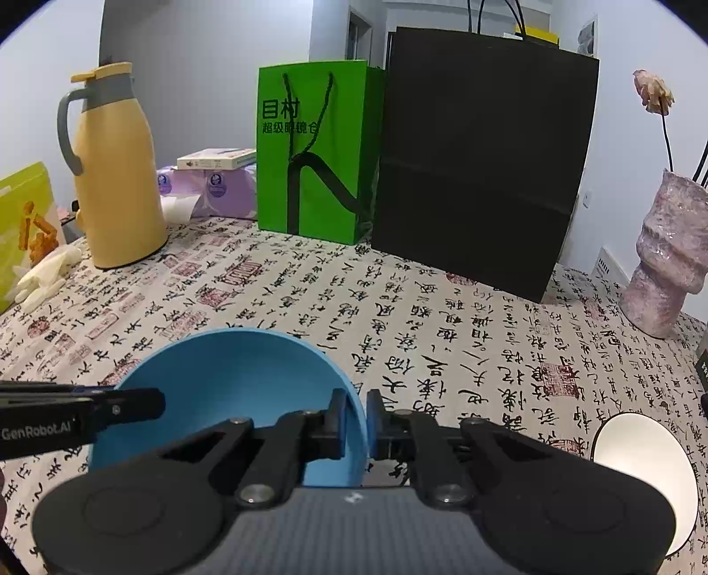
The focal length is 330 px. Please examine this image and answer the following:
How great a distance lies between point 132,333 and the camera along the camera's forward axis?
0.967 ft

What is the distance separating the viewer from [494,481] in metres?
0.060

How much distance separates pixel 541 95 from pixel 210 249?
0.491 meters

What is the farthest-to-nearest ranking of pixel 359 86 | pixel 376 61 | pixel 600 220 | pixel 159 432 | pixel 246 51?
pixel 376 61, pixel 246 51, pixel 600 220, pixel 359 86, pixel 159 432

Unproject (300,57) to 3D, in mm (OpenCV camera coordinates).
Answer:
(-439, -2117, 2011)

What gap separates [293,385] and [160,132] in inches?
151.72

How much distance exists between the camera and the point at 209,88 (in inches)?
90.62

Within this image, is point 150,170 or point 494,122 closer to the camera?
point 494,122

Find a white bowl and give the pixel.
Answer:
[642, 469]

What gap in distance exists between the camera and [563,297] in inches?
16.22

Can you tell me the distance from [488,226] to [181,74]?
3546 millimetres

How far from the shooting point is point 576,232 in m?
1.494

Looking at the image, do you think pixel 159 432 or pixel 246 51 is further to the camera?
pixel 246 51

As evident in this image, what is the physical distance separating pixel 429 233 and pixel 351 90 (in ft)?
0.729

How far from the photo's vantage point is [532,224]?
34.4cm

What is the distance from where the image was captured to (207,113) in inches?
96.97

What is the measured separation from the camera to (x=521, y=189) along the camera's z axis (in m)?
0.331

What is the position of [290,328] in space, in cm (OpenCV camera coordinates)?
(-6.3, 0.9, 32.2)
